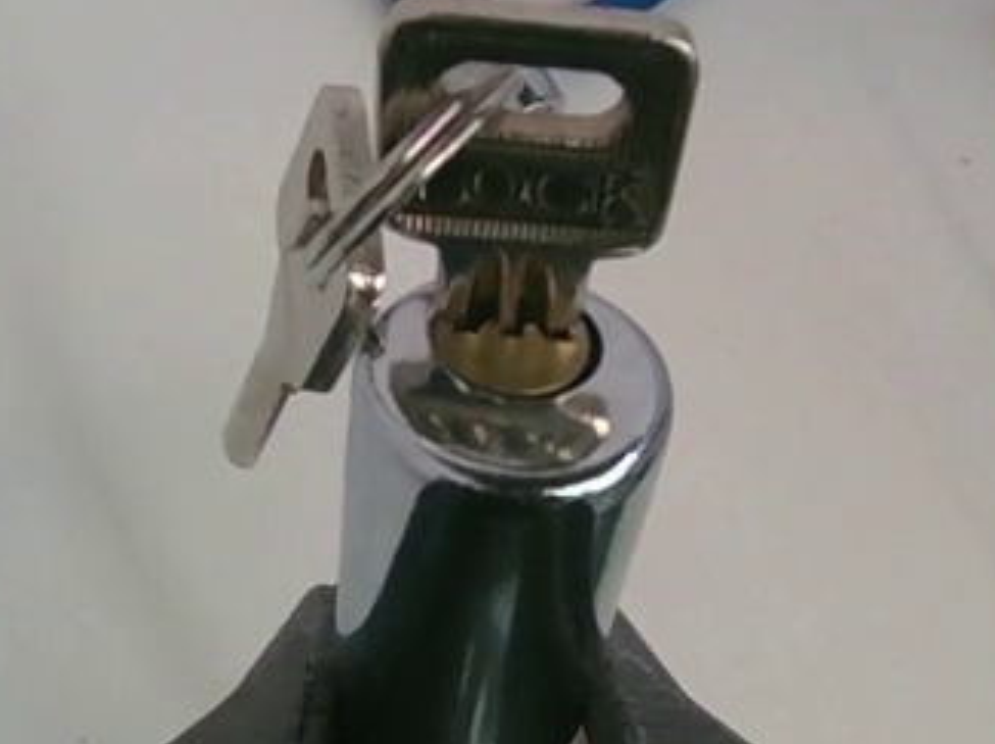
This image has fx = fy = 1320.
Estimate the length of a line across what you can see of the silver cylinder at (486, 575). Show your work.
Actual size: about 2.1 cm
Endpoints: (341, 564), (619, 586)
Size in the image = sqrt((619 - 341)^2 + (586 - 564)^2) = 279 px
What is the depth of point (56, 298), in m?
0.314
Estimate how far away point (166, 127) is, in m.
0.344
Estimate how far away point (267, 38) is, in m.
0.367
